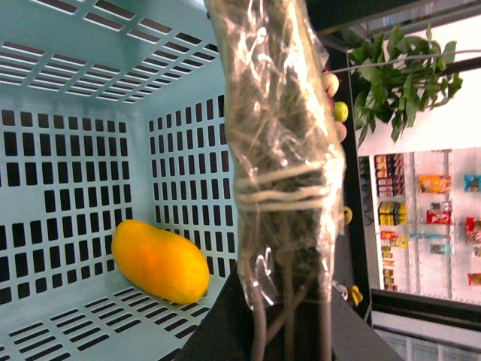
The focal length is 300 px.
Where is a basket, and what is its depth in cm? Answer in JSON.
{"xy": [67, 151], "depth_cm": 30.9}
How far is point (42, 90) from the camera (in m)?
0.284
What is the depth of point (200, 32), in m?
0.217
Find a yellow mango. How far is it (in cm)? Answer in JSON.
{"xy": [160, 262], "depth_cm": 30.5}
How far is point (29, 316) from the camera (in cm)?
28.2
